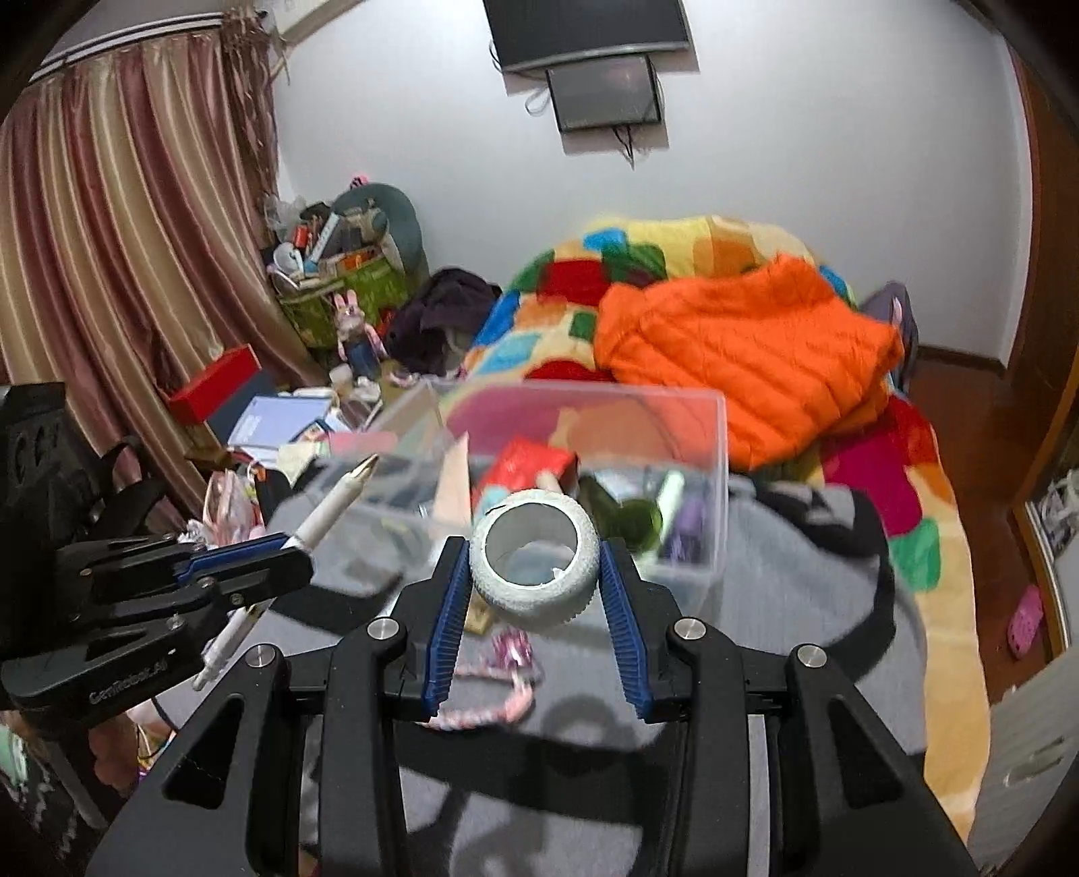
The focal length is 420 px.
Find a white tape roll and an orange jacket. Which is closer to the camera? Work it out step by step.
White tape roll: at (537, 534), depth ≈ 12.6 cm
Orange jacket: at (796, 363), depth ≈ 43.3 cm
Depths: 12.6 < 43.3
Answer: white tape roll
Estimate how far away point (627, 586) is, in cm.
9.3
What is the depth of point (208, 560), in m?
0.13
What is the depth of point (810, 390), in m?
0.41
